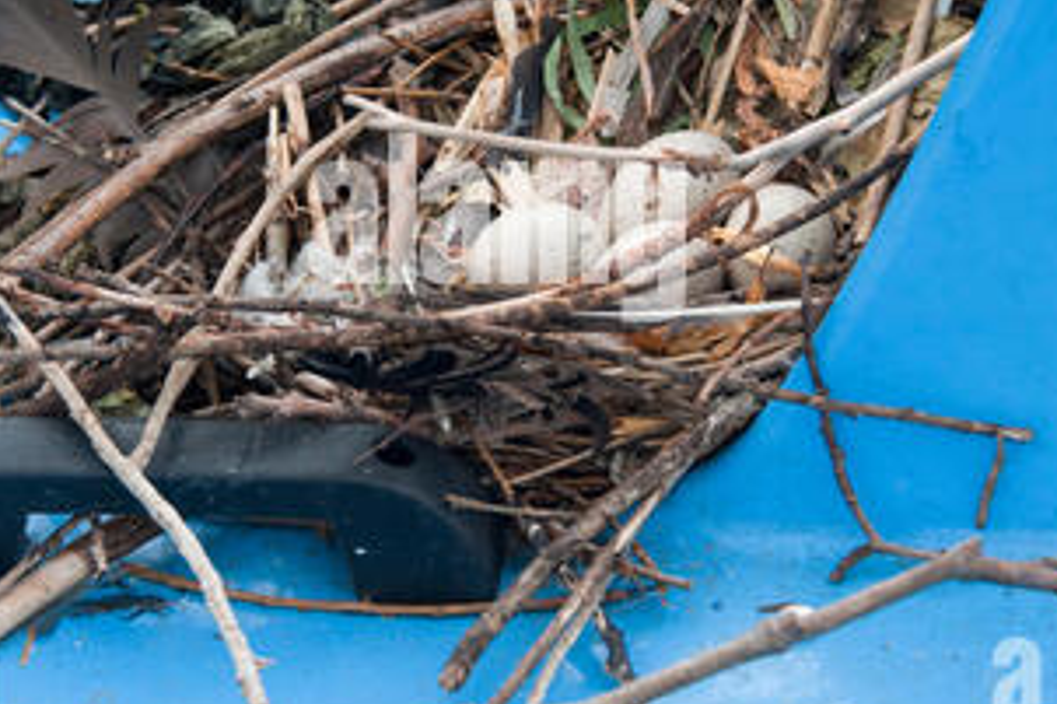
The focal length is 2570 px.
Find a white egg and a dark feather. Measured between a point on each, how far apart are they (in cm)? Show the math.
White egg: pixel (533, 246), depth ≈ 99.8 cm
Dark feather: pixel (43, 29), depth ≈ 111.9 cm
Offset in the image plane ≈ 23.2 cm
Depth offset = 111.9 - 99.8 = 12.1 cm
Straight-line distance = √(offset in the image plane² + depth offset²) = √(23.2² + 12.1²) = 26.2 cm
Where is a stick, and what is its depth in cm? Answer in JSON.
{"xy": [162, 523], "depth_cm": 88.5}
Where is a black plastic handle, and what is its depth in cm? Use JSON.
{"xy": [201, 481], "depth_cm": 93.6}
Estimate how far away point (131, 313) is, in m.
0.927
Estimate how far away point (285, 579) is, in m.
0.972
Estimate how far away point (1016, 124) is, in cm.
89.7
